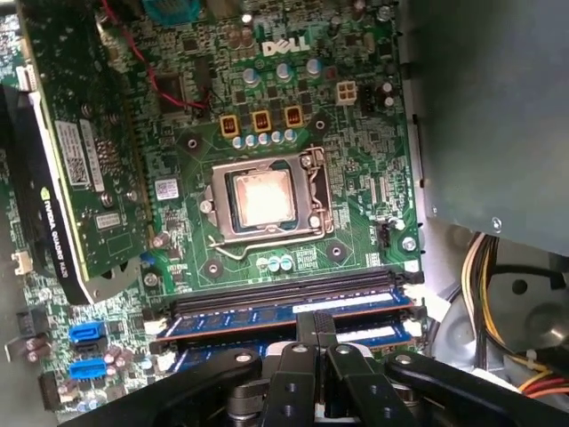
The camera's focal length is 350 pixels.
Please report the distance between the lens and the grey power-supply box at (489, 107). (in centimetres)

13.6

How far is the graphics card at (66, 152) located from the grey power-supply box at (489, 107)? (in centimetres)

16.8

Estimate the true distance between the surface at (398, 75) and the processor socket at (262, 197). (in centimetres)

10.4

Depth reading at the surface at (94, 300)? (in centimetres)

14.9

depth of the processor socket at (262, 197)
(in centimetres)

20.3

The graphics card at (66, 152) is how far from the camera? (in centimetres)

13.9

